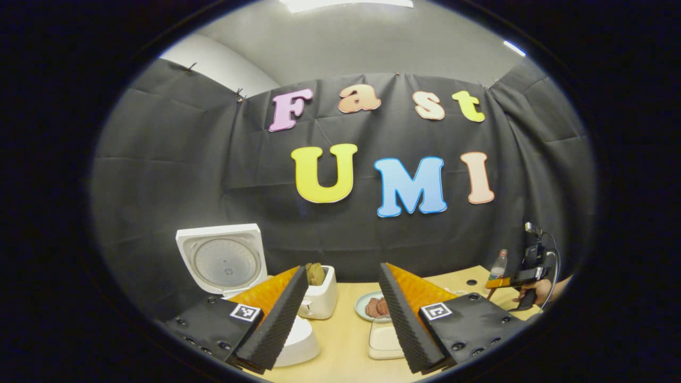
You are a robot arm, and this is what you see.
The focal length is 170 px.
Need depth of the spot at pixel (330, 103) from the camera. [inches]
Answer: 34.9 inches
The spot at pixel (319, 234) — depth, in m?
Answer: 0.858 meters
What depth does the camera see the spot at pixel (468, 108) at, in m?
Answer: 0.659 meters
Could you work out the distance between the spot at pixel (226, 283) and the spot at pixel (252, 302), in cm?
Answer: 49.0 centimeters
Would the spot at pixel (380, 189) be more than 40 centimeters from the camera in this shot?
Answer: Yes
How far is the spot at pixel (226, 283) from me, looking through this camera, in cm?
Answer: 37.3 centimeters
